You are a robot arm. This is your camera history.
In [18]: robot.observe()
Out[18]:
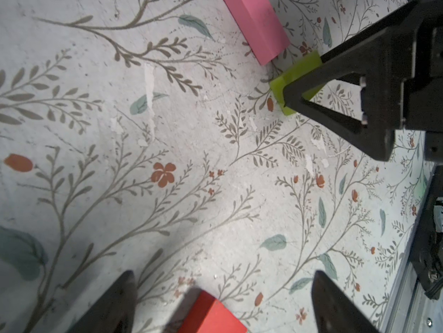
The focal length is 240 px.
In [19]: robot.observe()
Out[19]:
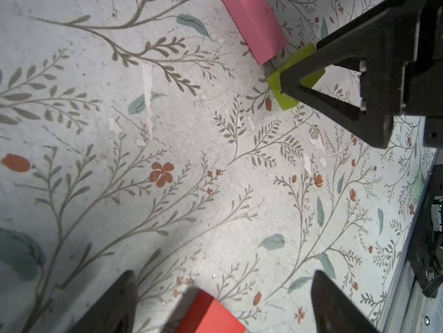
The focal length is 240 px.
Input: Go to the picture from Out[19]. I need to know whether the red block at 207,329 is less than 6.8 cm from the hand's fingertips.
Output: Yes.
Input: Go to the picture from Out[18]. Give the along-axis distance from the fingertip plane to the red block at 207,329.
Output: 0.5 cm.
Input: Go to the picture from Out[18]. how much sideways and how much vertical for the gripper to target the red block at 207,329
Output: 0.8 cm left, 4.1 cm down.
